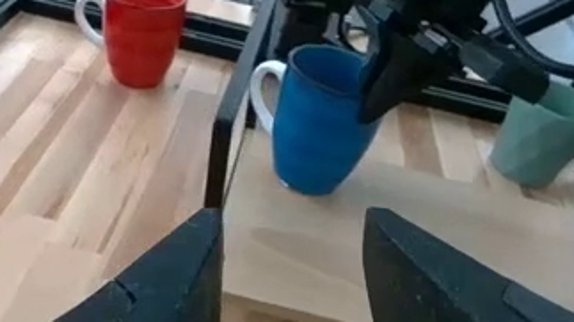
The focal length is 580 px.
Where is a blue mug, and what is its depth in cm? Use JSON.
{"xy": [317, 116], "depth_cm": 44.5}
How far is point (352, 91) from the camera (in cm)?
48.2
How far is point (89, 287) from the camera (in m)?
0.427
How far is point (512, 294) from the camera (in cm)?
7.1
